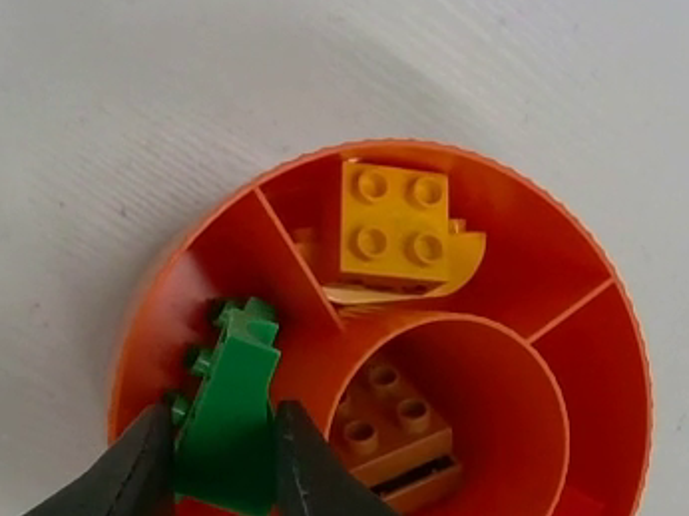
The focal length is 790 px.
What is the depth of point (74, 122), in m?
0.269
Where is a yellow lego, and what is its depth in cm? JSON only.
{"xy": [395, 212], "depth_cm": 21.4}
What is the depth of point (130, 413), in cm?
19.5
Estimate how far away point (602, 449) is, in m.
0.225
